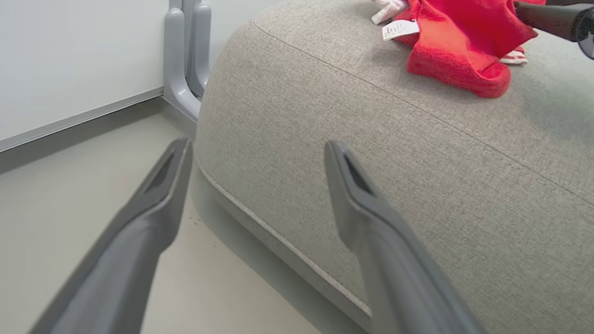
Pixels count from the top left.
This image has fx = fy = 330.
please estimate depth for the spot at [533, 24]
Answer in millimetres.

290 mm

please estimate depth for the spot at [33, 138]
Answer in millimetres.

468 mm

please estimate depth for the spot at [407, 27]
Answer in millimetres.

293 mm

please estimate depth for the spot at [512, 311]
Answer in millimetres.

293 mm

please estimate depth for the spot at [116, 89]
Answer in millimetres.

546 mm

